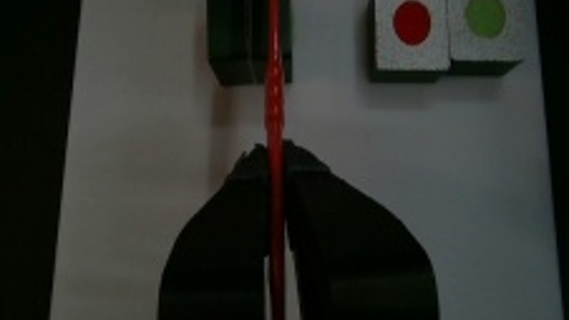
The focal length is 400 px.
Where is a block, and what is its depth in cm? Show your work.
Position in the image: (487, 8)
Endpoints: (449, 23), (522, 23)
Size in pixels = 522 − 449 = 73 px
Actual size ≈ 3.3 cm
Distance from the camera = focal length × actual size / size in pixels = 400 × 3.3 / 73 = 18.1 cm
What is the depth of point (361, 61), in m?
0.20
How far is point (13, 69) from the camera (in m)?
0.22
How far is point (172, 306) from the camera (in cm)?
7.1
